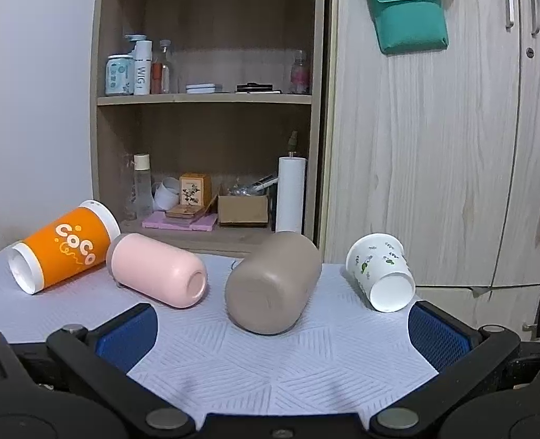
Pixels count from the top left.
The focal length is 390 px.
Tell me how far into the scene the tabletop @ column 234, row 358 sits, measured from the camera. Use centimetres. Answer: 32.3 centimeters.
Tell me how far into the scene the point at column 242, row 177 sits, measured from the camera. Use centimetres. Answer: 106.9 centimeters.
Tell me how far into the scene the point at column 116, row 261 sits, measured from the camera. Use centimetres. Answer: 41.2 centimeters.
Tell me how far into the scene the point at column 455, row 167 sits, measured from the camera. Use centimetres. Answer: 68.8 centimeters.
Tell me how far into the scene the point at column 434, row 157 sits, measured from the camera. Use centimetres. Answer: 68.7 centimeters.
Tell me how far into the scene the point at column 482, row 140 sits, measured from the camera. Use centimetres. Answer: 66.9 centimeters.
